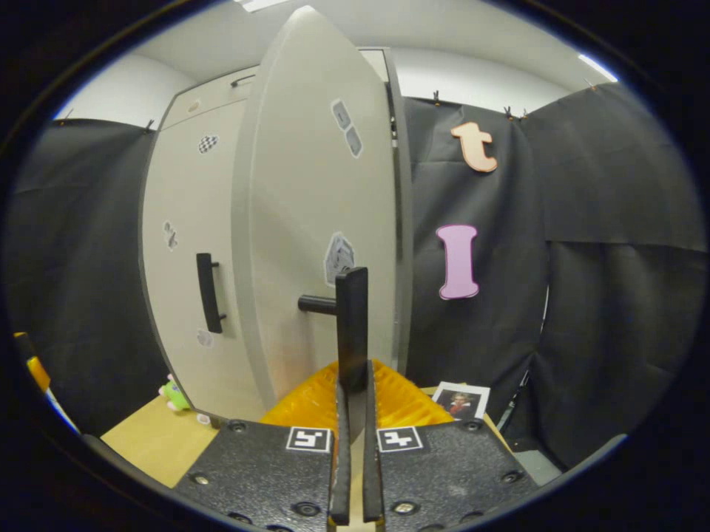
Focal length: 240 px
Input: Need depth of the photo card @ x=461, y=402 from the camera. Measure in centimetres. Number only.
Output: 54.2
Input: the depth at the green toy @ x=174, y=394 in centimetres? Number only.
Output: 51.7
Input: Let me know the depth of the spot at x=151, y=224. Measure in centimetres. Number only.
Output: 34.0
